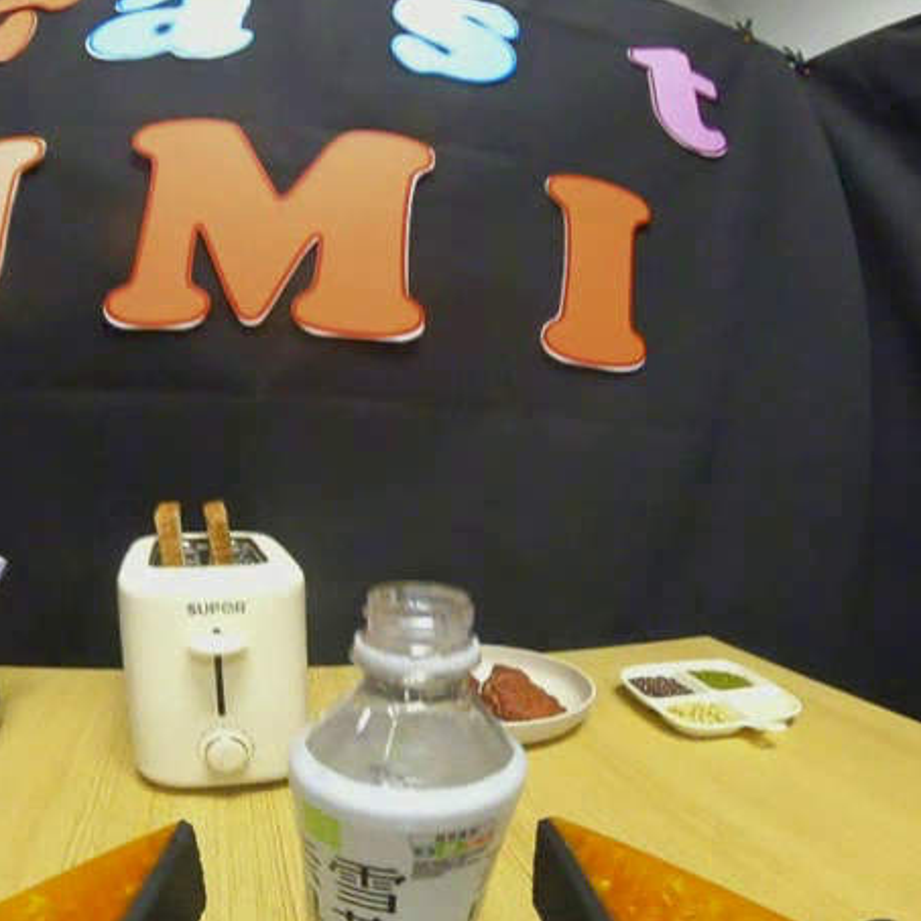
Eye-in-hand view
width of the white toaster at (214, 617) ... 11.0 cm
depth to the small plate at (720, 688) ... 52.4 cm
the white toaster at (214, 617) distance to camera ... 37.4 cm
